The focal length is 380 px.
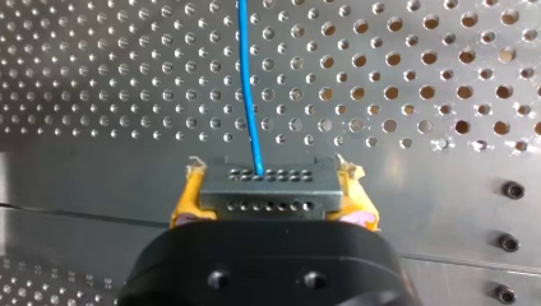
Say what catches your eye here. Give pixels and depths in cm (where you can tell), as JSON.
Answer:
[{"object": "blue cable", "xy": [248, 83]}, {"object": "dark grey connector", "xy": [268, 191], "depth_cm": 11.2}]

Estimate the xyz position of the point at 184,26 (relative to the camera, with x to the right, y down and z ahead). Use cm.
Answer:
(-6.5, -10.2, 28.4)

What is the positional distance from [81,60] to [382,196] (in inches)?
10.36

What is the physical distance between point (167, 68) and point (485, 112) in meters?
0.222

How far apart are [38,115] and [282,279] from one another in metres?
0.346

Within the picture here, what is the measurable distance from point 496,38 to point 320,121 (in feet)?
0.367

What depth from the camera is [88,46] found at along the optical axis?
1.036ft

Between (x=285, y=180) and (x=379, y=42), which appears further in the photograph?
(x=379, y=42)

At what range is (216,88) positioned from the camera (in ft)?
0.927

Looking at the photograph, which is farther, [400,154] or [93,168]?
[93,168]

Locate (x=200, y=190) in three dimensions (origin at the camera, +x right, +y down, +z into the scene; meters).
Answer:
(-0.021, 0.008, 0.113)

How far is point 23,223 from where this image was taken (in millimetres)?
362

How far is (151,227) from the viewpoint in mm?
312

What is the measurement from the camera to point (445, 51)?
230 millimetres

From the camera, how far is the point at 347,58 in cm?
24.7

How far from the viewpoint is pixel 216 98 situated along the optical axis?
286 mm

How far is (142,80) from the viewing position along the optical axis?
0.992ft

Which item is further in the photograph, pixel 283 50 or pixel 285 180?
pixel 283 50
